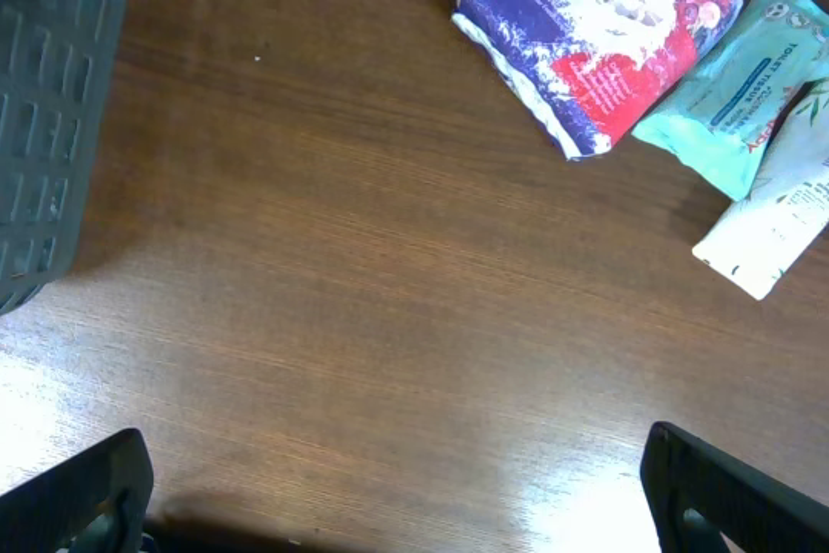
- State whether the dark grey slatted basket at (8, 56) appears left or right of the gripper.
A. right
B. left
- B
- In the tool frame, what's the up-or-down component of the offset to the dark grey slatted basket at (8, 56) from the tool axis?
A. 6.4 centimeters down
B. 6.4 centimeters up
- B
- how much further does the gripper need to advance to be level with the dark grey slatted basket at (8, 56)
A. 11.0 centimeters
B. 6.8 centimeters
C. 4.2 centimeters
D. 17.8 centimeters
- D
